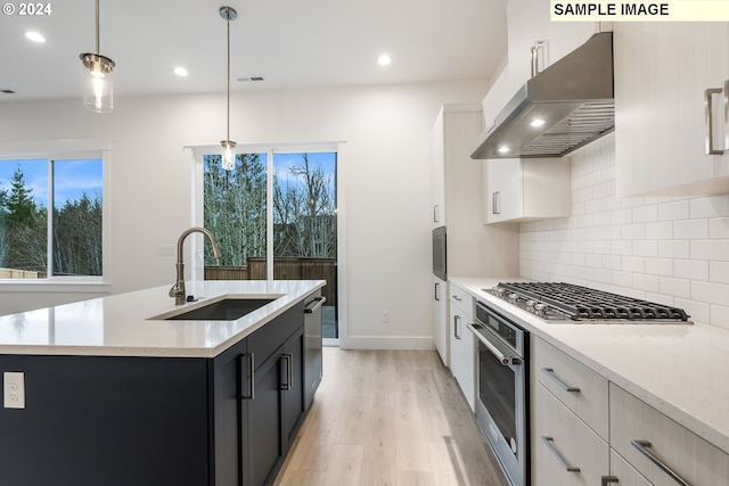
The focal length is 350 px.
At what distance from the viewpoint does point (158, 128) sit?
165 inches

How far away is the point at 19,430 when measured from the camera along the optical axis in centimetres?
110

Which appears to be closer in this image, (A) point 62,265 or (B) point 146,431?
(B) point 146,431

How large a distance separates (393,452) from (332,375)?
50.5 inches

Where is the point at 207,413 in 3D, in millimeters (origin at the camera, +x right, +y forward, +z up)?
(-481, 1075, -525)

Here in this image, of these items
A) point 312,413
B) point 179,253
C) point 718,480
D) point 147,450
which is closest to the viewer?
point 718,480

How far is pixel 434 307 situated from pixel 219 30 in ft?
10.8

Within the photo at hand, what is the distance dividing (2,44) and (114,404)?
3937 millimetres

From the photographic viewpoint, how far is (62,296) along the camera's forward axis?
4316 millimetres

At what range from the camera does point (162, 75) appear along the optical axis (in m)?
3.72

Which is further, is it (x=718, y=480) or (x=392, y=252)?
(x=392, y=252)

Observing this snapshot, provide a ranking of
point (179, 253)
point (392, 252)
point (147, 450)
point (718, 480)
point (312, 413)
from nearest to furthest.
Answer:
point (718, 480)
point (147, 450)
point (179, 253)
point (312, 413)
point (392, 252)

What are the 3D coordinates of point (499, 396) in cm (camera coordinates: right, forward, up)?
(66, 170, -75)

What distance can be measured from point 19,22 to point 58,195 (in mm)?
2290

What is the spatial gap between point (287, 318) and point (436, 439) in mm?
1182

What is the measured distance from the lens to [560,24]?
59.1 inches

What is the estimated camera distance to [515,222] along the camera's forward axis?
304 cm

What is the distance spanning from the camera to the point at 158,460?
1074 millimetres

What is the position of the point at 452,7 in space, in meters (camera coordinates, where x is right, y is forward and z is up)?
(0.68, 2.68, 1.81)

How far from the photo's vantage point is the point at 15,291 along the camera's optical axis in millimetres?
4363

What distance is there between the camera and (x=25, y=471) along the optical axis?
111cm

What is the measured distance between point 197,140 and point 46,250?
2475 mm

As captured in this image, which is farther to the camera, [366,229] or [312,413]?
[366,229]
